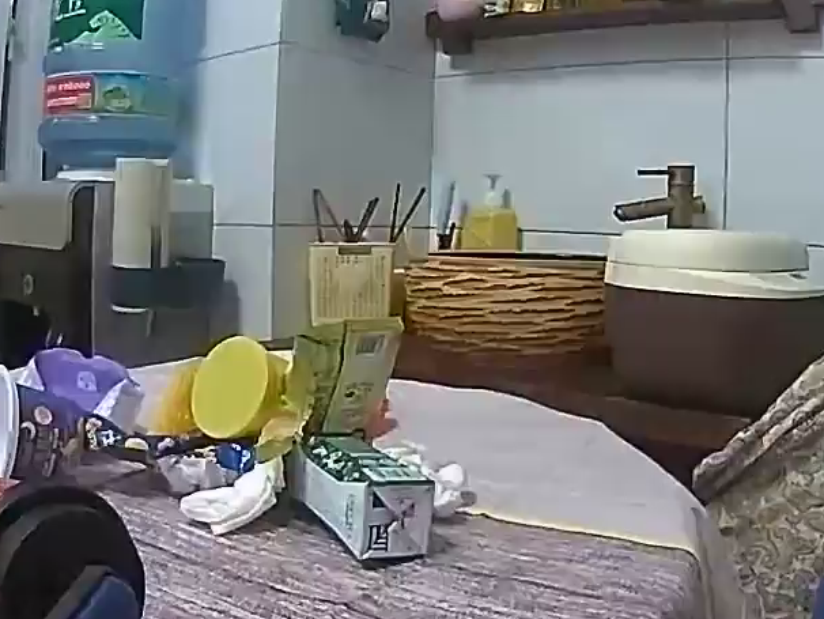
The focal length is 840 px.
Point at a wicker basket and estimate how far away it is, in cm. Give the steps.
Pixel: (506, 302)
Edge pixels: (503, 352), (507, 251)
Span in the image = √((507 - 503)² + (352 - 251)²) = 101 px
Actual span ≈ 12.7 cm
Depth = focal length · actual span / span in the image = 840 · 12.7 / 101 = 105.6 cm
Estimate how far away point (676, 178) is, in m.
1.248
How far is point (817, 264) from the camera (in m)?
1.222
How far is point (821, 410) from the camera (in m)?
0.778
